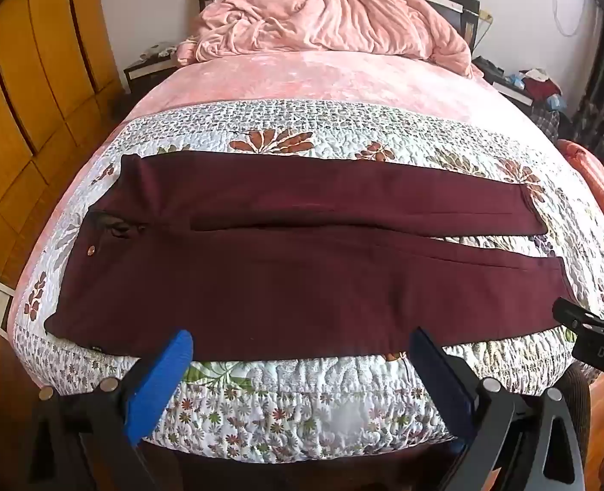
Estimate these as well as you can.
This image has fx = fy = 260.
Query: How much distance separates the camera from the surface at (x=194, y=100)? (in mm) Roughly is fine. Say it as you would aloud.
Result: Six hundred fifty-two millimetres.
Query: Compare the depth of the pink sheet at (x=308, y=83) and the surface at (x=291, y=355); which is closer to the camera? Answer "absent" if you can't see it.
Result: The surface at (x=291, y=355).
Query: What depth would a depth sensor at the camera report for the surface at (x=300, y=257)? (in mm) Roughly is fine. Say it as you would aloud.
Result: Three hundred twenty-eight millimetres.
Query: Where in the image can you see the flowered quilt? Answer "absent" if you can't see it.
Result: (x=299, y=388)
